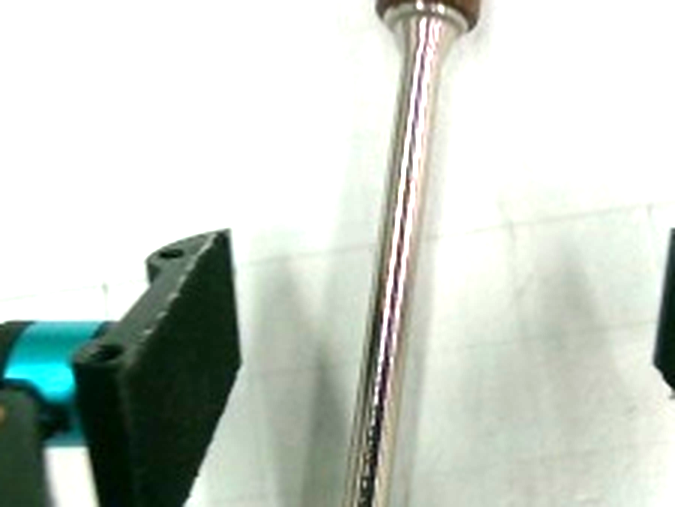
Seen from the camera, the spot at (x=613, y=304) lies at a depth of 10.8cm.
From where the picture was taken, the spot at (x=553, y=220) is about 11.1cm away.
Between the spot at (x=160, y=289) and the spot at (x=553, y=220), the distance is 6.7cm.
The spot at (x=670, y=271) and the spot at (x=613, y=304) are 2.3cm apart.
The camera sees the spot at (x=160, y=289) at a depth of 7.8cm.
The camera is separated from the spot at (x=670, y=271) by 8.6cm.
